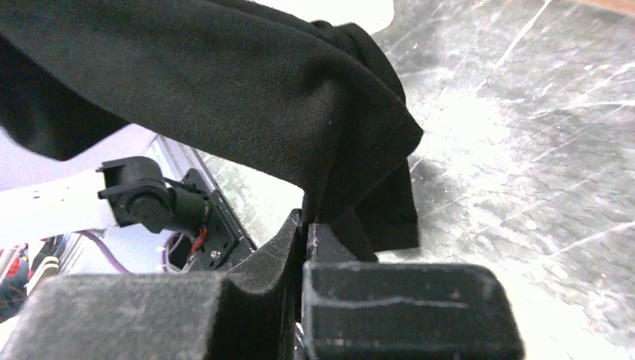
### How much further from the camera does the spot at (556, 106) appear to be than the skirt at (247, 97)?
About 148 millimetres

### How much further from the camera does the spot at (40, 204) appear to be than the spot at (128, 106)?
About 229 millimetres

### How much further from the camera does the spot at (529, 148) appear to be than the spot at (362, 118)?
About 138 millimetres

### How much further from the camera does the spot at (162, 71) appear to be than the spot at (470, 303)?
About 101 millimetres

